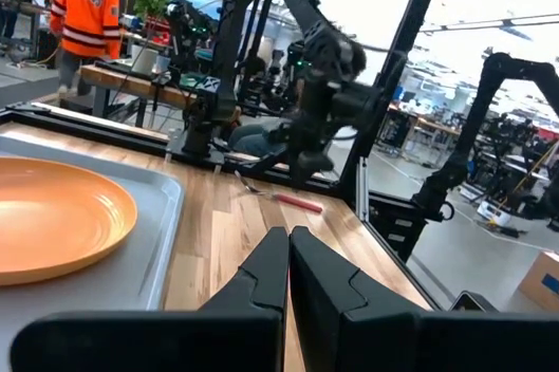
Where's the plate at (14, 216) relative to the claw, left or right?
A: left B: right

A

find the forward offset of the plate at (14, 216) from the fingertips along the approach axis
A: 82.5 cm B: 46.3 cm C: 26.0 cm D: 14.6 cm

C

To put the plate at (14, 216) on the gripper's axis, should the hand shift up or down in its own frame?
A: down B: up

A

